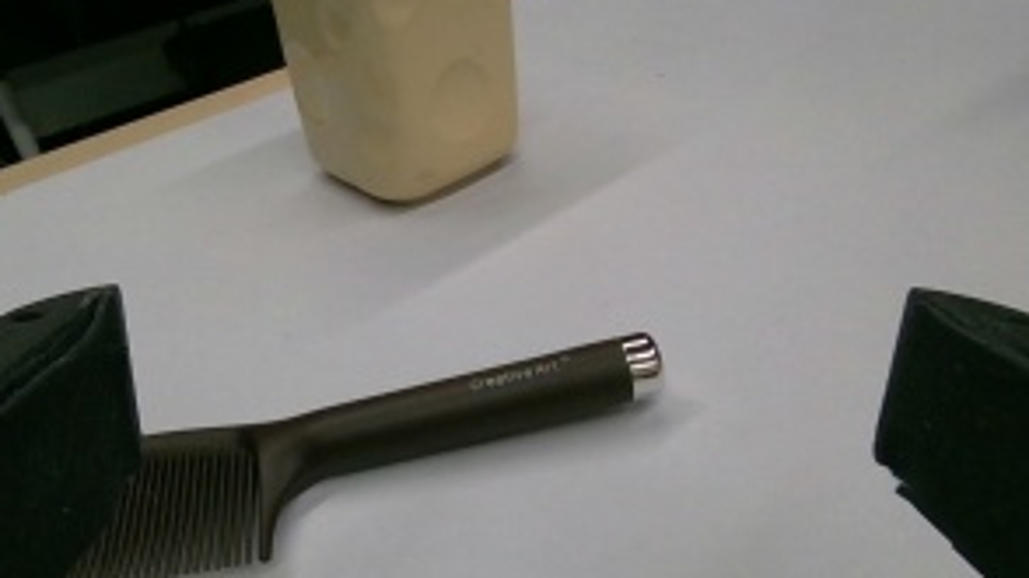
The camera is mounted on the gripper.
Looking at this photo, what's the depth of the comb located at <222, 478>?
a. 0.20 m
b. 0.39 m
a. 0.20 m
If you measured straight from the comb located at <222, 478> to the brush handle located at <530, 394> with a ruler, what would you get?
a. 0.15 m
b. 0.09 m
b. 0.09 m
How long would the brush handle located at <530, 394> be if I held it up to a ruler?
a. 0.23 m
b. 0.11 m
b. 0.11 m
